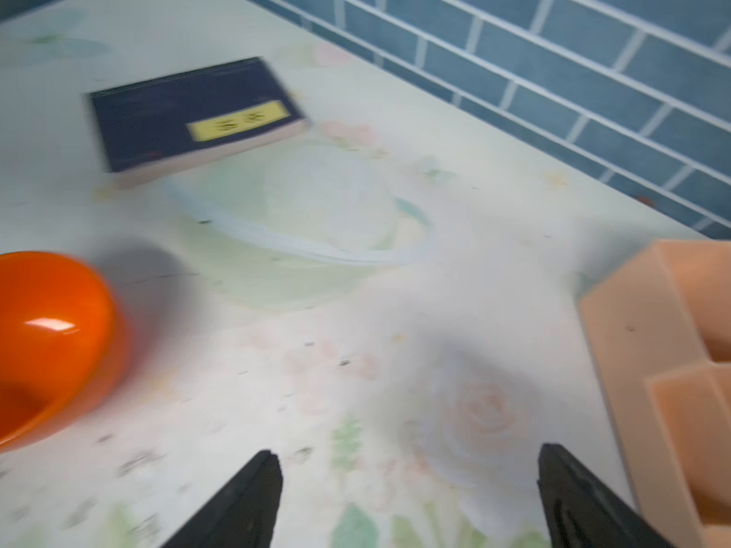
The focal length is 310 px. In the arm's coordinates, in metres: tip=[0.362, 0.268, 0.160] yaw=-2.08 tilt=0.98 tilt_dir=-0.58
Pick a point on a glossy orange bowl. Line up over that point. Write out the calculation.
Glossy orange bowl: pixel (42, 332)
Going straight down, the gripper lands at: (385, 461)
Offset right in the picture: about -0.241 m
Offset up in the picture: about 0.071 m
Picture right, in the arm's axes = (cos(yaw), sin(yaw)) = (cos(-2.08), sin(-2.08)) = (-0.487, -0.873)
Picture up, in the arm's axes = (-sin(yaw), cos(yaw)) = (0.873, -0.487)
Move = offset right * picture right + offset up * picture up = -0.241 * (-0.487, -0.873) + 0.071 * (0.873, -0.487) = (0.179, 0.176) m
Target = tip + move = (0.362, 0.268) + (0.179, 0.176) = (0.541, 0.444) m
Length of the move = sqrt(0.179^2 + 0.176^2) = 0.251 m
Lined up to begin with (within 0.02 m)? 0.251 >= 0.02, so no
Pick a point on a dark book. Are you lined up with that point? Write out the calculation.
Dark book: pixel (173, 122)
Going straight down, the gripper lands at: (385, 461)
Offset right in the picture: about -0.230 m
Offset up in the picture: about 0.286 m
Picture right, in the arm's axes = (cos(yaw), sin(yaw)) = (cos(-2.08), sin(-2.08)) = (-0.487, -0.873)
Picture up, in the arm's axes = (-sin(yaw), cos(yaw)) = (0.873, -0.487)
Move = offset right * picture right + offset up * picture up = -0.230 * (-0.487, -0.873) + 0.286 * (0.873, -0.487) = (0.362, 0.062) m
Target = tip + move = (0.362, 0.268) + (0.362, 0.062) = (0.724, 0.330) m
Length of the move = sqrt(0.362^2 + 0.062^2) = 0.367 m
Lined up (within 0.02 m)? 0.367 >= 0.02, so no
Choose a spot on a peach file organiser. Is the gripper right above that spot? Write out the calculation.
Peach file organiser: pixel (709, 322)
Going straight down, the gripper lands at: (385, 461)
Offset right in the picture: about 0.242 m
Offset up in the picture: about 0.088 m
Picture right, in the arm's axes = (cos(yaw), sin(yaw)) = (cos(-2.08), sin(-2.08)) = (-0.487, -0.873)
Picture up, in the arm's axes = (-sin(yaw), cos(yaw)) = (0.873, -0.487)
Move = offset right * picture right + offset up * picture up = 0.242 * (-0.487, -0.873) + 0.088 * (0.873, -0.487) = (-0.041, -0.254) m
Target = tip + move = (0.362, 0.268) + (-0.041, -0.254) = (0.321, 0.014) m
Length of the move = sqrt((-0.041)^2 + (-0.254)^2) = 0.257 m
Lined up (within 0.02 m)? 0.257 >= 0.02, so no
